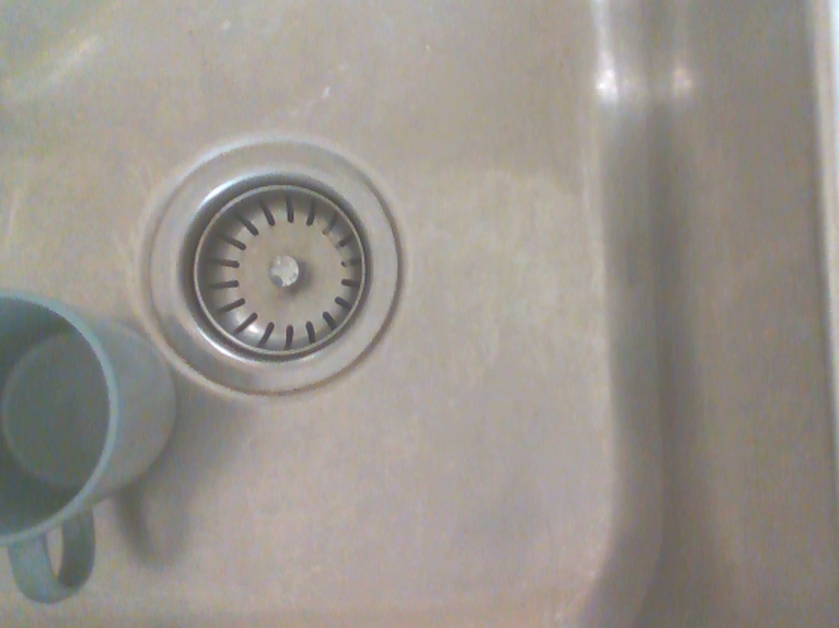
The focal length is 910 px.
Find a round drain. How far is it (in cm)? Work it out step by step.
Location: (279, 262)
Endpoints: (280, 185), (280, 356)
Span in the image = 356 - 185 = 171 px
Real span ≈ 7.6 cm
Depth = focal length * real span / span in the image = 910 * 7.6 / 171 = 40.4 cm
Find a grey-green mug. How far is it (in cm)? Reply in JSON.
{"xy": [85, 386], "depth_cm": 39.3}
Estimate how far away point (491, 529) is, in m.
0.383
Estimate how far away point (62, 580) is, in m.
0.372
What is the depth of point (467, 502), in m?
0.385
